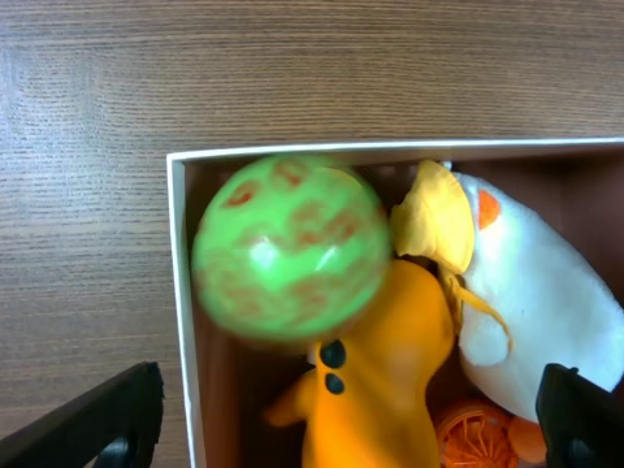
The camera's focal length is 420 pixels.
1. Counting pixel columns from the left edge, does the box near x=622, y=190 come before the middle column?
no
2. Which side edge of the image, left or right, would the box near x=622, y=190 reach if pushed sideways along the longest route out?
left
